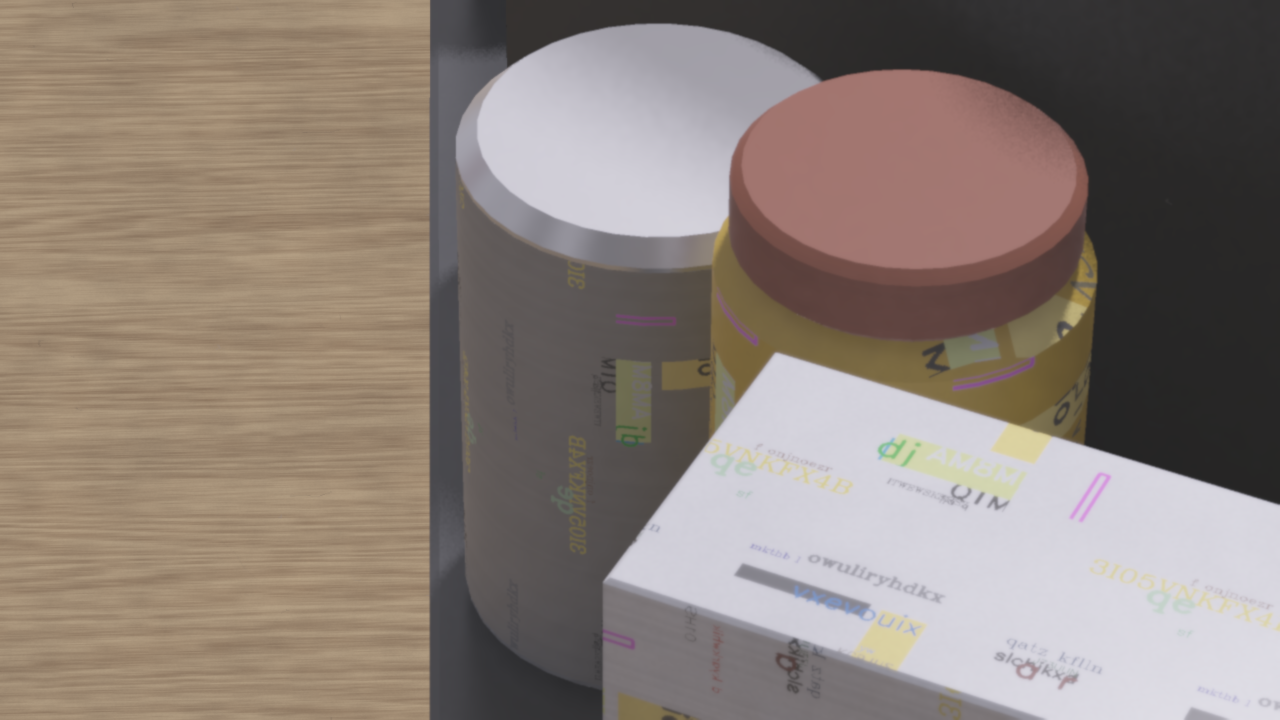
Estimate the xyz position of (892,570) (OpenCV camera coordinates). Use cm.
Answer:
(3.7, 3.1, 73.3)

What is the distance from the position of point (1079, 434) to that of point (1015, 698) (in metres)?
0.139

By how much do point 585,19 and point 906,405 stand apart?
0.262 m

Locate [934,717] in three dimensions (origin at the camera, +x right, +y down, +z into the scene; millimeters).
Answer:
(43, 52, 717)

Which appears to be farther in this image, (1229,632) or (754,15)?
(754,15)

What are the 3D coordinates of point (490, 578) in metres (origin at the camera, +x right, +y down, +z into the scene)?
(-0.029, 0.042, 0.946)

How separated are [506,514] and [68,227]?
152.6cm

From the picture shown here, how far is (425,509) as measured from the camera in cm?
226.5

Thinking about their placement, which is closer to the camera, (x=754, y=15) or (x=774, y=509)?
(x=774, y=509)

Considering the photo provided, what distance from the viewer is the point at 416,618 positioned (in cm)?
220.7

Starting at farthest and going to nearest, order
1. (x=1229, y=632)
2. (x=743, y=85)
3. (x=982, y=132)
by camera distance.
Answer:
(x=743, y=85), (x=982, y=132), (x=1229, y=632)

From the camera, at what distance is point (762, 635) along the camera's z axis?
0.723 m

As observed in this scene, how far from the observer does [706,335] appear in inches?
34.94

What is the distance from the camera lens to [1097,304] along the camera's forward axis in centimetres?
93.3

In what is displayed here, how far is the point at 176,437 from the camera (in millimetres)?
2305

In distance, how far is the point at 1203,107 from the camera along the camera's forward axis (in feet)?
2.909

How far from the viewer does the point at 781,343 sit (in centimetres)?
81.7

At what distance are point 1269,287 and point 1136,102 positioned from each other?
4.1 centimetres

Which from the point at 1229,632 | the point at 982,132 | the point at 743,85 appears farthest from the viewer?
the point at 743,85

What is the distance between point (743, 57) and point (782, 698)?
0.219 m

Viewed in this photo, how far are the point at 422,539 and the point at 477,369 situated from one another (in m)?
1.336

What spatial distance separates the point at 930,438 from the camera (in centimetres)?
75.7
